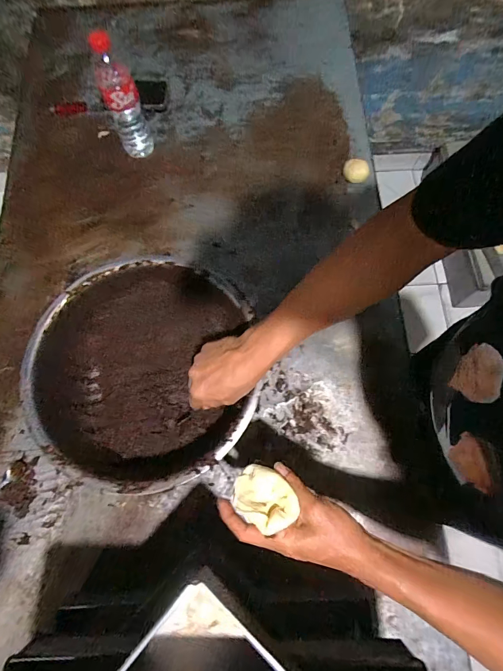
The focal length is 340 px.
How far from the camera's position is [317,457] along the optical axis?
23.14 inches

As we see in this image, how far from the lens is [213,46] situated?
87.6cm

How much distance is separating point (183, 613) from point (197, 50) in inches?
45.86

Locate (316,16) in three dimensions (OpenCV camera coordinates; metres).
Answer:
(0.161, -0.795, 0.851)

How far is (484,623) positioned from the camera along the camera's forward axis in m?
0.300

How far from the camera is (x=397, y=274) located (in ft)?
1.270

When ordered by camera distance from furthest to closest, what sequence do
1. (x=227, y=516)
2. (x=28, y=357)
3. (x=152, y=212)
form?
(x=152, y=212)
(x=28, y=357)
(x=227, y=516)

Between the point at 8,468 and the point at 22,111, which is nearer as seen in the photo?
the point at 8,468

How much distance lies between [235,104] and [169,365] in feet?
2.083

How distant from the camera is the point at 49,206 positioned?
2.439 feet

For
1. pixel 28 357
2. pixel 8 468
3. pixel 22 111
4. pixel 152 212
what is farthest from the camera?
pixel 22 111

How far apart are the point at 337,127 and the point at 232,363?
2.104ft

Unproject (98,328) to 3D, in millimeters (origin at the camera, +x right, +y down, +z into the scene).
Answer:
(-273, -12, 609)

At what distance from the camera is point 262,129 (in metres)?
0.797

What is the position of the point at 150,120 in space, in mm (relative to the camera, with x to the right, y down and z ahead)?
(-233, -494, 784)

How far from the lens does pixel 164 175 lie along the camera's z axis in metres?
0.731

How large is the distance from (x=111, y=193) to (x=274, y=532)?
716mm

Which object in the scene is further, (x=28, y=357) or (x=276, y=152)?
(x=276, y=152)

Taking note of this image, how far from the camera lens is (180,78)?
32.50 inches

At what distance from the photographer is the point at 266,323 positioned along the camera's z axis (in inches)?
16.33

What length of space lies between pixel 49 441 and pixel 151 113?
72.5 centimetres

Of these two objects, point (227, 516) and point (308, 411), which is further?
point (308, 411)

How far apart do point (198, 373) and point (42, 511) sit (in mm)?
393
